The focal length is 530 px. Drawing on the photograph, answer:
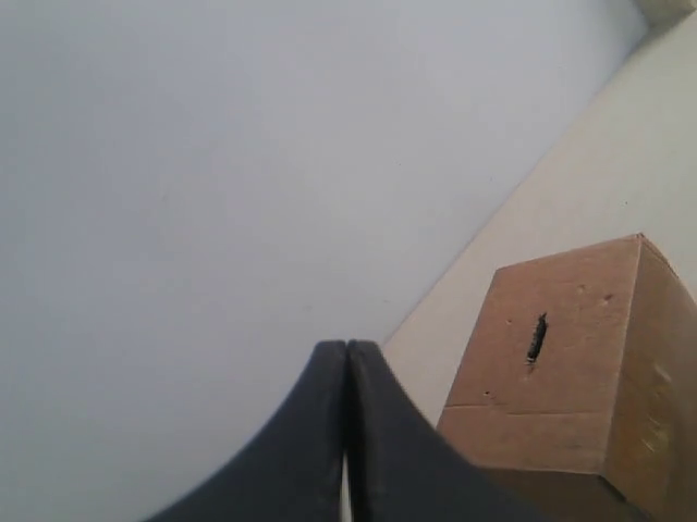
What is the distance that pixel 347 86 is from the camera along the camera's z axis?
0.69 meters

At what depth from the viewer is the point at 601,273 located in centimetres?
39.0

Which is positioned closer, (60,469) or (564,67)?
(60,469)

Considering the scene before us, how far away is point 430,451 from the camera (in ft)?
0.24

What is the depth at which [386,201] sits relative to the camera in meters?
0.73

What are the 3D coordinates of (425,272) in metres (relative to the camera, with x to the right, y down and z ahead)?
(0.112, 0.051, 0.762)

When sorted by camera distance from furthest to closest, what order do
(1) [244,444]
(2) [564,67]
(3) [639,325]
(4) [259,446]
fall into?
(2) [564,67], (1) [244,444], (3) [639,325], (4) [259,446]

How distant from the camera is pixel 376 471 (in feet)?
0.23

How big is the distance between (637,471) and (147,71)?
0.57m

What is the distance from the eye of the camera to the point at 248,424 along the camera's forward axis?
0.67 metres

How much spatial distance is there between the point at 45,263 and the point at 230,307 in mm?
201

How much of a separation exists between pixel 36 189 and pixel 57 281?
3.81 inches

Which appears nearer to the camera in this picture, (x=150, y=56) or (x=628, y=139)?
(x=150, y=56)

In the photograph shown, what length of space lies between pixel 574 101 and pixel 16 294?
0.80 m

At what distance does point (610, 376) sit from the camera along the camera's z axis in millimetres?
319

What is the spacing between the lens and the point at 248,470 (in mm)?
69

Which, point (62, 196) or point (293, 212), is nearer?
point (62, 196)

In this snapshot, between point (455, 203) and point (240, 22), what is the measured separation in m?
0.38

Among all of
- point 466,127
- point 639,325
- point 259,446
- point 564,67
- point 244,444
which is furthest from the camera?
point 564,67

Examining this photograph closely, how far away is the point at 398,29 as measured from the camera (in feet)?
2.33

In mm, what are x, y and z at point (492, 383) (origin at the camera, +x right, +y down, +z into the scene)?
(104, 104, 381)

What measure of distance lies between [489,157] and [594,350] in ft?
1.61

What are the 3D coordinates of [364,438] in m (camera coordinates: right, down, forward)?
(0.003, 0.031, 0.082)
